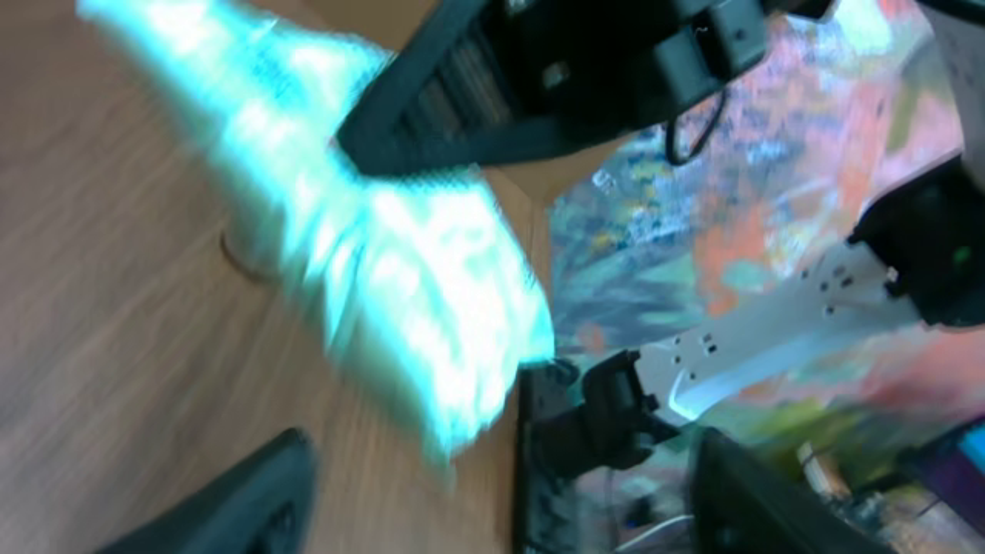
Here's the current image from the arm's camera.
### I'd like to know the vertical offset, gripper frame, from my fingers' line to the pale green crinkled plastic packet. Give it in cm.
Move 1.8 cm up.

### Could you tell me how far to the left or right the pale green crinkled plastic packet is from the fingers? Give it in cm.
About 2.0 cm to the left, I think.

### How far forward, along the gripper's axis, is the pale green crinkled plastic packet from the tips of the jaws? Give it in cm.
The pale green crinkled plastic packet is 3.9 cm ahead.

